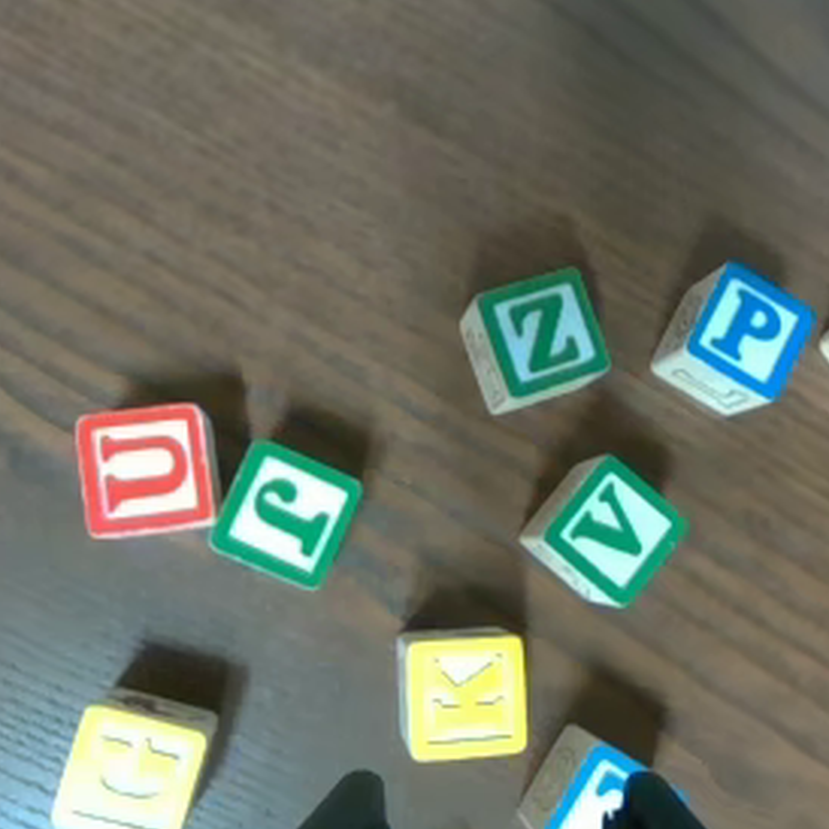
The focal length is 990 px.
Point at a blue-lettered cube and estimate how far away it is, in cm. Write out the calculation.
Position in the image: (742, 325)
Edges: (699, 402), (769, 281)
Apparent span = sqrt((769 - 699)^2 + (402 - 281)^2) = 140 px
Real span ≈ 3.9 cm
Distance from the camera = focal length * real span / apparent span = 990 * 3.9 / 140 = 27.6 cm
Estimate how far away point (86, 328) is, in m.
0.271
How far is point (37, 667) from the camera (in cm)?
26.3
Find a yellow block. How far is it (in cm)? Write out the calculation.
Position in the image: (461, 667)
Edges: (459, 636), (468, 757)
Apparent span = sqrt((468 - 459)^2 + (757 - 636)^2) = 121 px
Real span ≈ 3.1 cm
Distance from the camera = focal length * real span / apparent span = 990 * 3.1 / 121 = 25.4 cm
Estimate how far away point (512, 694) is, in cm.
25.4
